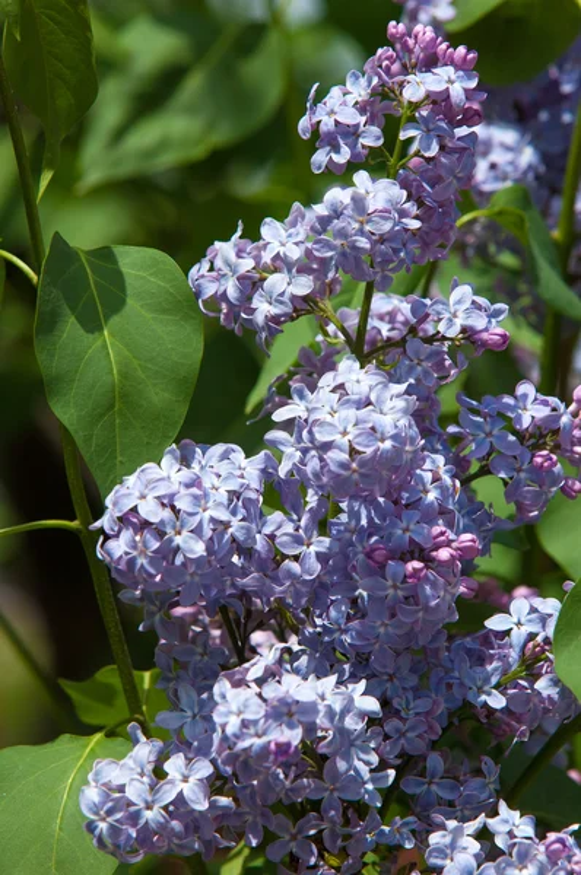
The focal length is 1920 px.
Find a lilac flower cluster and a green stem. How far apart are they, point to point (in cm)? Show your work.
Lilac flower cluster: pixel (368, 206), depth ≈ 46.2 cm
Green stem: pixel (101, 579), depth ≈ 49.1 cm
Gap across the image ≈ 11.4 cm
Depth gap = 49.1 - 46.2 = 2.9 cm
Total distance = √(gap across the image² + depth gap²) = √(11.4² + 2.9²) = 11.8 cm
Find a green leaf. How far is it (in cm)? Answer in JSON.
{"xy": [117, 352], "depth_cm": 48.3}
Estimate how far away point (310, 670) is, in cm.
45.1
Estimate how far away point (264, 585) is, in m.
0.456
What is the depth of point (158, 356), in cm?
48.4
